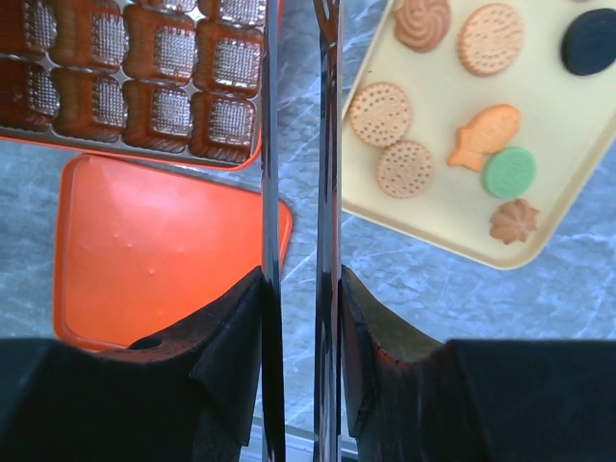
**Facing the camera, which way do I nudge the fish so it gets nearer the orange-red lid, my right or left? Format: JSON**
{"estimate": "right"}

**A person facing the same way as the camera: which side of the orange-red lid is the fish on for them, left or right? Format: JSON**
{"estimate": "right"}

